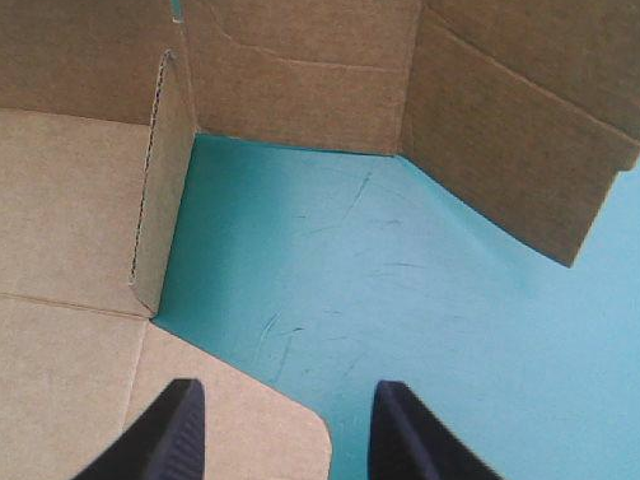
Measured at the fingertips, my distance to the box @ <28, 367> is 0.221 meters.
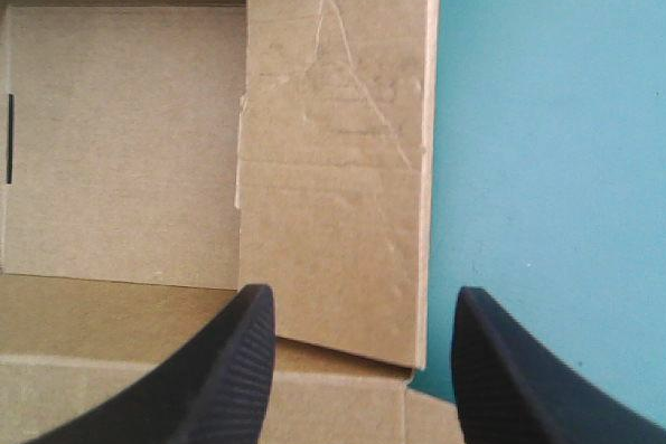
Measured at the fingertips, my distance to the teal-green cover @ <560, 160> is 0.256 meters.
